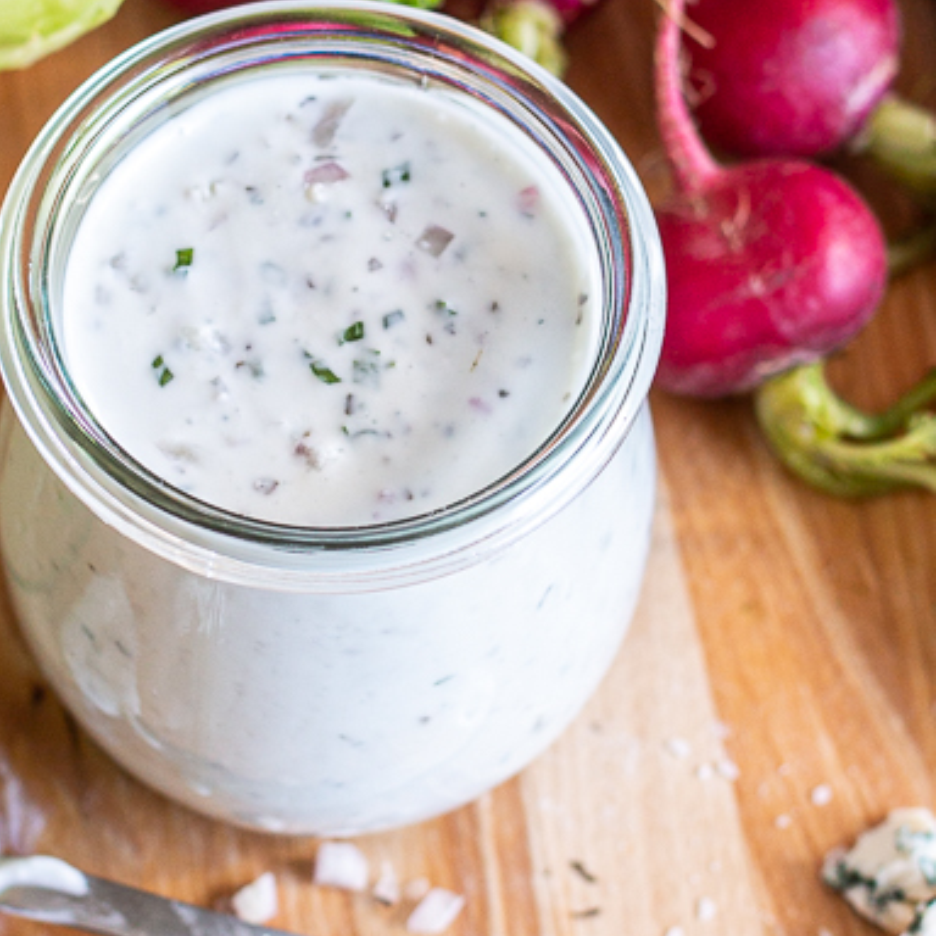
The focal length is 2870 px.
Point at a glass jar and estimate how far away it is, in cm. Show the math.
Pixel: (320, 605)
Opposite edges: (305, 6), (335, 832)
Span in pixels = √((335 − 305)² + (832 − 6)²) = 827 px
Real span ≈ 7.7 cm
Distance from the camera = focal length × real span ÷ span in pixels = 2870 × 7.7 ÷ 827 = 26.7 cm
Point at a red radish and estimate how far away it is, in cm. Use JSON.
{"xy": [737, 218], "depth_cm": 32.3}
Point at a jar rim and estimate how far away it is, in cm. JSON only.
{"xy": [320, 47], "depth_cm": 28.3}
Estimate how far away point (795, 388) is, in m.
0.32
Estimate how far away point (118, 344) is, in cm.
26.6
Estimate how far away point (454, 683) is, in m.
0.27
